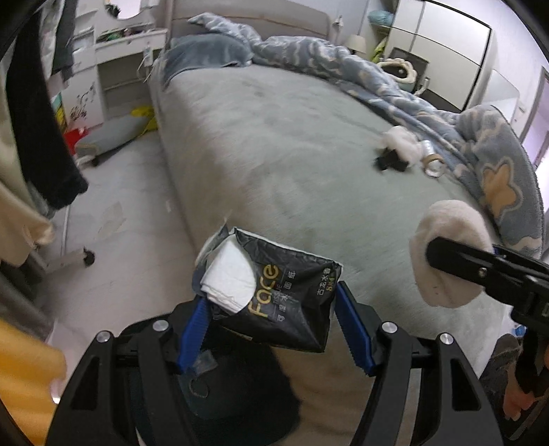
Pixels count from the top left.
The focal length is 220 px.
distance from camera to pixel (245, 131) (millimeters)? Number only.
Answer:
310
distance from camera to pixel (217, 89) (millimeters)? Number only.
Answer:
458
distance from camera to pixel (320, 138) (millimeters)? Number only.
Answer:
319
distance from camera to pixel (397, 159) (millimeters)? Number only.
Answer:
292
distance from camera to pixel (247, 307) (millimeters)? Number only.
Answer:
98
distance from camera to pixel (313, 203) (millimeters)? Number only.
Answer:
216
